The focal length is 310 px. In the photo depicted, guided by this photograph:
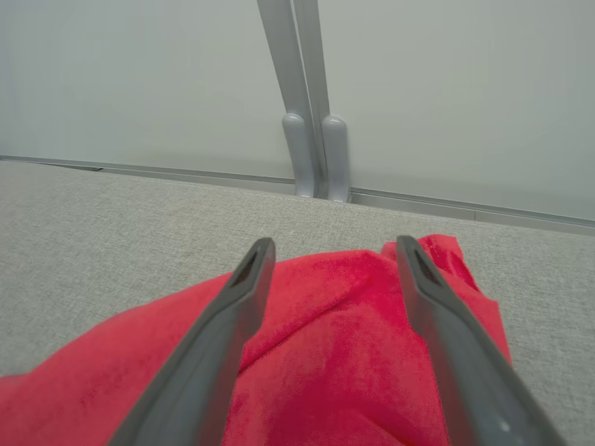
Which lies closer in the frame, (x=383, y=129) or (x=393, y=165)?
(x=383, y=129)

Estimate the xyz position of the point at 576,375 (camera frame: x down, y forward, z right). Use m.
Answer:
(0.077, 0.139, 0.141)

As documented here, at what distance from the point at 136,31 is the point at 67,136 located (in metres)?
0.404

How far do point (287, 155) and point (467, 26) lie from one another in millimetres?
341

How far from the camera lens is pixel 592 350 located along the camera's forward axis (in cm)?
14.4

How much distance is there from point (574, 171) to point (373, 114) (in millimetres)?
310

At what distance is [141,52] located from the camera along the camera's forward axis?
48.1cm

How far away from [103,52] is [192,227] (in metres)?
0.436

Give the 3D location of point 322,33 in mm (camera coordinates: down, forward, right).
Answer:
(-237, 376, 32)

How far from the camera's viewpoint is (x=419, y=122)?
1.421ft

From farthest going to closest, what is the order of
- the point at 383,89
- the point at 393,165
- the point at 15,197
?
the point at 393,165
the point at 383,89
the point at 15,197

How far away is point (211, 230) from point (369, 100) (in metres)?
0.310

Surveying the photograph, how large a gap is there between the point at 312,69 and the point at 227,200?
0.260 m

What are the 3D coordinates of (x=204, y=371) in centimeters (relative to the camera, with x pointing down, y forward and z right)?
(3.1, 6.6, -1.9)

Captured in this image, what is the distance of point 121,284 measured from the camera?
216 millimetres

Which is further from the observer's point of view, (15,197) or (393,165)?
(393,165)

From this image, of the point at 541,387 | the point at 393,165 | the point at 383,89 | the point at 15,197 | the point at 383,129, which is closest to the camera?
the point at 541,387

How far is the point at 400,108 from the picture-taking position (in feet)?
1.393

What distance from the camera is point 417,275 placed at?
8.8cm

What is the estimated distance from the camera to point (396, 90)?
0.405 meters

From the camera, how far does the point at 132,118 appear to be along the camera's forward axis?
61.2 cm

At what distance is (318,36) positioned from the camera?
0.381 meters

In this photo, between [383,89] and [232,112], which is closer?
[383,89]
